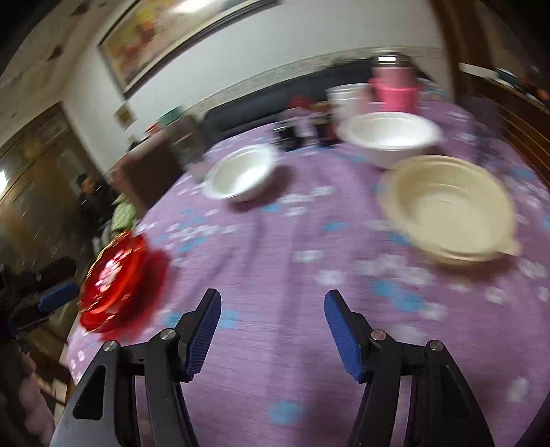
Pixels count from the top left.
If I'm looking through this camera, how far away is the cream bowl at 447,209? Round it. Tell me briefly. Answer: Its depth is about 7 in.
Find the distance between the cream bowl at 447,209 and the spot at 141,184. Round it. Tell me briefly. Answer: Approximately 61 in.
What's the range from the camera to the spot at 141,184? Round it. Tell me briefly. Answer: About 48 in.
